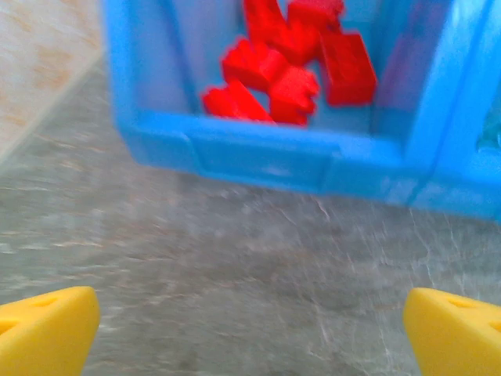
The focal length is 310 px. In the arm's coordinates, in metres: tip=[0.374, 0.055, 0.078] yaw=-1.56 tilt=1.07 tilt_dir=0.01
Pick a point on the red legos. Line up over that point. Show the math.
Red legos: pixel (293, 59)
Going straight down, the gripper lands at: (255, 341)
Gap right in the image: about 0.036 m
Gap up in the image: about 0.205 m
Image right, in the arm's axes = (cos(yaw), sin(yaw)) = (cos(-1.56), sin(-1.56)) = (0.011, -1.000)
Image up, in the arm's axes = (-sin(yaw), cos(yaw)) = (1.000, 0.011)
Move = gap right * image right + gap up * image up = 0.036 * (0.011, -1.000) + 0.205 * (1.000, 0.011) = (0.205, -0.034) m
Goal = tip + move = (0.374, 0.055) + (0.205, -0.034) = (0.579, 0.021) m
Length of the move = sqrt(0.205^2 + (-0.034)^2) = 0.208 m
Already lined up (within 0.02 m)? 0.208 >= 0.02, so no
